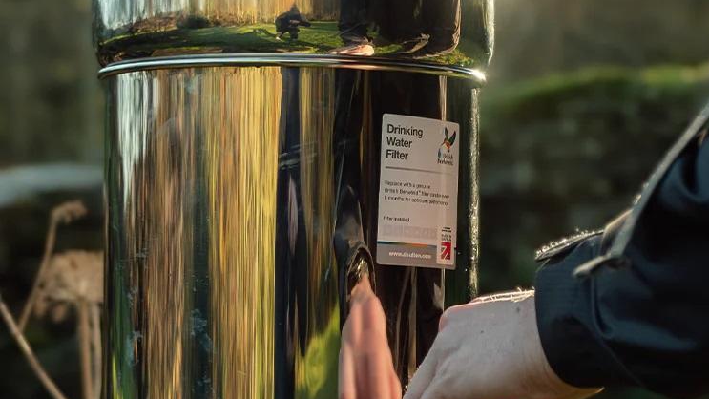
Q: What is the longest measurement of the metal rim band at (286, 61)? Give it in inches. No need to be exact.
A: Approximately 9 inches.
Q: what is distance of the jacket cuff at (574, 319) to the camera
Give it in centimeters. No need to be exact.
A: Looks like 117 centimeters.
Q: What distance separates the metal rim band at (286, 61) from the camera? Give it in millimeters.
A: Somewhere near 1392 millimeters.
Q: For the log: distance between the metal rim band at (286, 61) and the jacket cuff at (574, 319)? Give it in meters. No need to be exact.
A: roughly 0.32 meters
